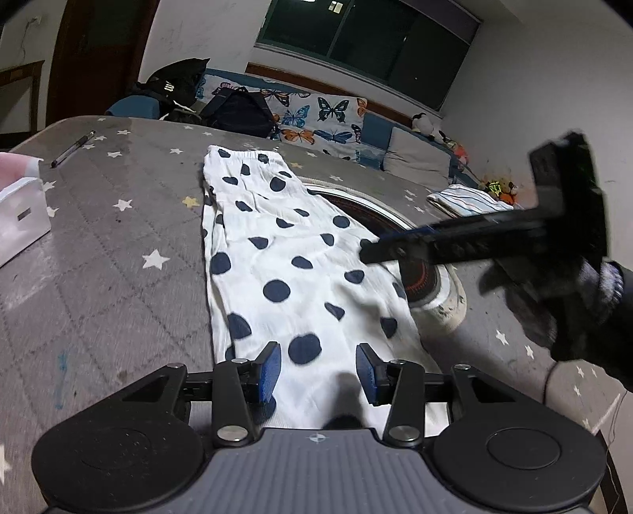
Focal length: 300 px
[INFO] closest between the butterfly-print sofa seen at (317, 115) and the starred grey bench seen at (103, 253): The starred grey bench
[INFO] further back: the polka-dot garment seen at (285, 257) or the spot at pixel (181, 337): The polka-dot garment seen at (285, 257)
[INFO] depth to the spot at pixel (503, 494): 1.3 inches
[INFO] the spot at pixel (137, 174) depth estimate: 11.6 inches
